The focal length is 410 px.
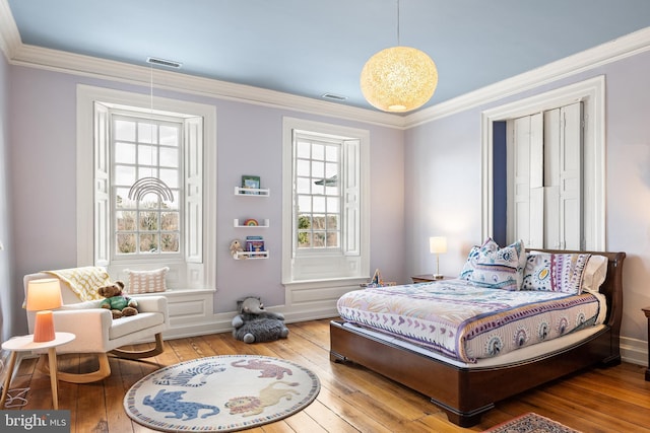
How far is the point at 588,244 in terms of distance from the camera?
13.0ft

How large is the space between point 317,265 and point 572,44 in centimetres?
375

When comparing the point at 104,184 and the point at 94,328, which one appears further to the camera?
the point at 104,184

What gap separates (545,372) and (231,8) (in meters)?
3.50

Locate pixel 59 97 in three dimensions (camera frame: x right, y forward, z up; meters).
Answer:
(-2.53, 3.91, 1.13)

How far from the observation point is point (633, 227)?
3586mm

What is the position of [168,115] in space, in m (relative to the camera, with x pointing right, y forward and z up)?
(-1.77, 4.62, 1.14)

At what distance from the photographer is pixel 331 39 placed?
356 centimetres

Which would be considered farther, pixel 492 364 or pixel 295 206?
pixel 295 206

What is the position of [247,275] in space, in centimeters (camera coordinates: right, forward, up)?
(-92, 485, -70)

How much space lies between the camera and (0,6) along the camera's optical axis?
295 cm

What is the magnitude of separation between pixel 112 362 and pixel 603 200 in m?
4.67

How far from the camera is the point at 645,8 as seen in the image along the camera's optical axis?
10.0 feet

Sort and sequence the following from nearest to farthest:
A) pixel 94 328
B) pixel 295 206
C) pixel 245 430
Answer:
pixel 245 430 → pixel 94 328 → pixel 295 206

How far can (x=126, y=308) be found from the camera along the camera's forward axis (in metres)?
3.46

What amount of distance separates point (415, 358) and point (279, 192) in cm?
287

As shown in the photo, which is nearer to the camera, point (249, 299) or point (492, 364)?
point (492, 364)

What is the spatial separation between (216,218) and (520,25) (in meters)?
3.49

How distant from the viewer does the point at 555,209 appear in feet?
14.3

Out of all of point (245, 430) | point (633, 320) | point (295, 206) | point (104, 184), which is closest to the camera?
point (245, 430)

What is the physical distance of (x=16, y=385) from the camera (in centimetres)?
305

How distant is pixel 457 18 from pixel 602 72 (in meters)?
1.68

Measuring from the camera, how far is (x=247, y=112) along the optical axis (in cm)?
487
